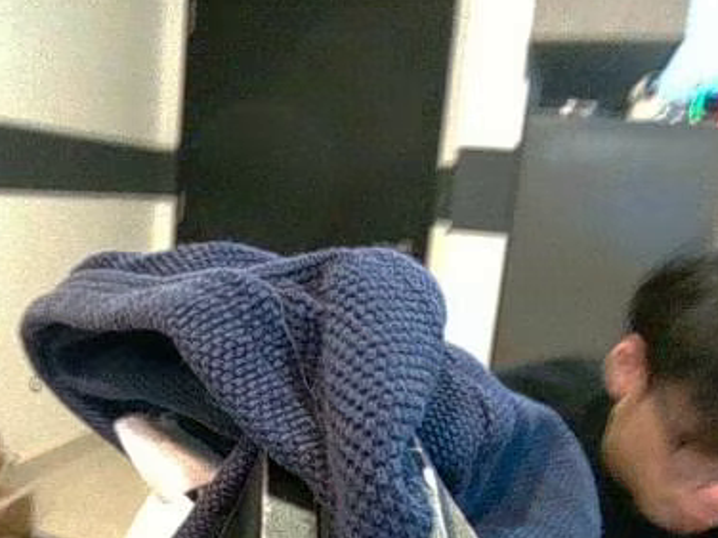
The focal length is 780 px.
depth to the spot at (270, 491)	3.1 inches
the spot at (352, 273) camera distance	3.6 inches
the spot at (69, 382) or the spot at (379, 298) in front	the spot at (379, 298)
